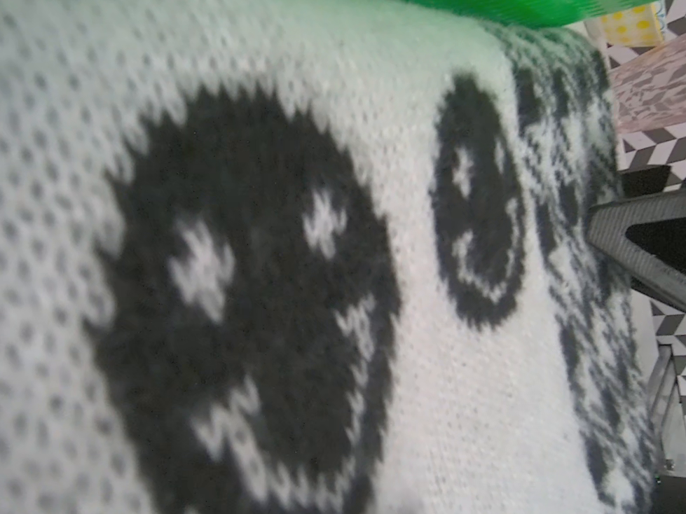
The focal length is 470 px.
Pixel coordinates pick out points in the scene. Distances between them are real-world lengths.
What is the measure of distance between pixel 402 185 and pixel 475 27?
8.3 centimetres

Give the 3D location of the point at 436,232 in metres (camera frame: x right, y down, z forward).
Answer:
(0.021, -0.006, 0.123)

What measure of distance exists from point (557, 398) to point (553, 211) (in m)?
0.07

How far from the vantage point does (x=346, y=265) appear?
8.9 cm

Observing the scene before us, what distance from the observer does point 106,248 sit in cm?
5.1

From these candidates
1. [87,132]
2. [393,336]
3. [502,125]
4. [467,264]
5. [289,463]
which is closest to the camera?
[87,132]

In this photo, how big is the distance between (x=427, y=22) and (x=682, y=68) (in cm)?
45.7

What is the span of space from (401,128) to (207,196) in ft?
0.20

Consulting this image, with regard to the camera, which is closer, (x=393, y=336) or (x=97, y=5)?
(x=97, y=5)

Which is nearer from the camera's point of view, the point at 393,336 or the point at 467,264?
the point at 393,336

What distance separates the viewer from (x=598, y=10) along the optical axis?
0.25 metres

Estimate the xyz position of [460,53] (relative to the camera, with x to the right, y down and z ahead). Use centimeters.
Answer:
(3.2, -5.5, 14.8)

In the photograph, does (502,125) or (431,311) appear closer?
(431,311)

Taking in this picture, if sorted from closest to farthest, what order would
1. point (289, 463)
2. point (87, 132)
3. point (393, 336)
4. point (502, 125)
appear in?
point (87, 132) → point (289, 463) → point (393, 336) → point (502, 125)

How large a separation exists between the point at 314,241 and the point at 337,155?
18mm

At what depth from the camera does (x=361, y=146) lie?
0.10 meters

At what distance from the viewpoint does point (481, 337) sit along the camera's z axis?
13.9 centimetres

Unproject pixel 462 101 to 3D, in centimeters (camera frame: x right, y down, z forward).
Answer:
(3.2, -4.1, 14.4)

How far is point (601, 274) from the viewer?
0.841ft

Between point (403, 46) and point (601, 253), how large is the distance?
17.6 centimetres

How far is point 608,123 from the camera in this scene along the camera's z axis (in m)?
0.31

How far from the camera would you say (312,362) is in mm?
78

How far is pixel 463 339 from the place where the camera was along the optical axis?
0.424 ft
